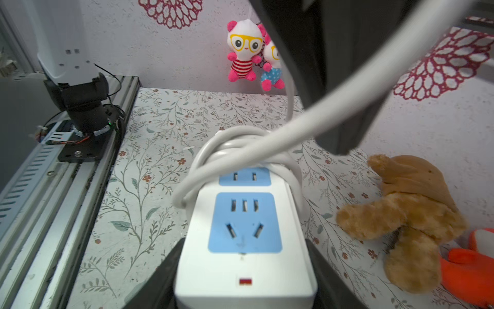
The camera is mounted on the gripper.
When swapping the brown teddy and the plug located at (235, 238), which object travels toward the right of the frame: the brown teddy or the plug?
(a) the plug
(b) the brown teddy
a
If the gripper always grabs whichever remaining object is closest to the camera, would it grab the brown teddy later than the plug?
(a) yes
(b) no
a
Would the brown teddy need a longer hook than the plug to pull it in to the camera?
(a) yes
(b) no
a
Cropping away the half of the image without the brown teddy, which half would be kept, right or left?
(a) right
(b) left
a
